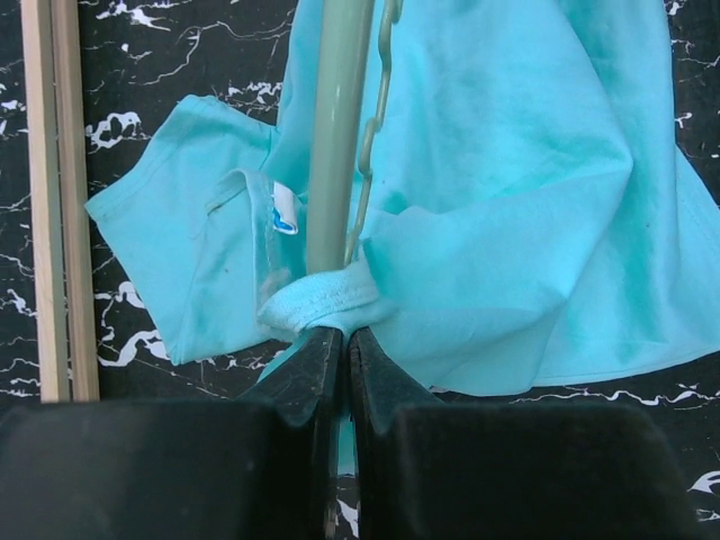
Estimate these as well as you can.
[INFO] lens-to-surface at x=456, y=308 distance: 0.228 metres
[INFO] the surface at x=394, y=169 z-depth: 0.289 metres
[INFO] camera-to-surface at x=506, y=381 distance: 0.257 metres
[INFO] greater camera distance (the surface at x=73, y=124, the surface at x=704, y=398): the surface at x=73, y=124
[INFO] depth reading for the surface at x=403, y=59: 0.286 metres
